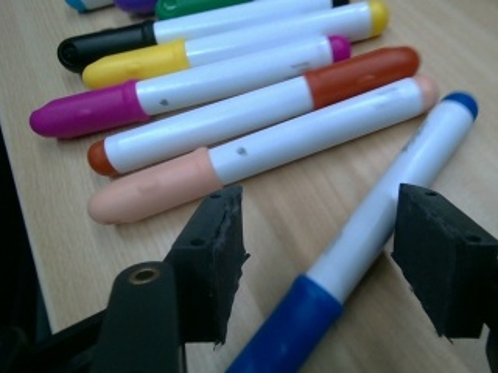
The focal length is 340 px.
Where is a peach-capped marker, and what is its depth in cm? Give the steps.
Position in the image: (171, 182)
Opposite edges: (89, 214), (434, 85)
Size in the image = √((434 - 89)² + (214 - 85)²) = 368 px
True size ≈ 14.0 cm
Depth = focal length × true size / size in the image = 340 × 14.0 / 368 = 12.9 cm
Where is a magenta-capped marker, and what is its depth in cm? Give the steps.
Position in the image: (92, 112)
Opposite edges: (31, 127), (348, 48)
Size in the image = √((348 - 31)² + (127 - 48)²) = 327 px
True size ≈ 13.6 cm
Depth = focal length × true size / size in the image = 340 × 13.6 / 327 = 14.1 cm
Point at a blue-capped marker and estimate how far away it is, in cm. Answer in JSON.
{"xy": [277, 350], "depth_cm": 9.4}
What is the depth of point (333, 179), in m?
0.129
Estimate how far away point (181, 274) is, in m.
0.067
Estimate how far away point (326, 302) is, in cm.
9.8
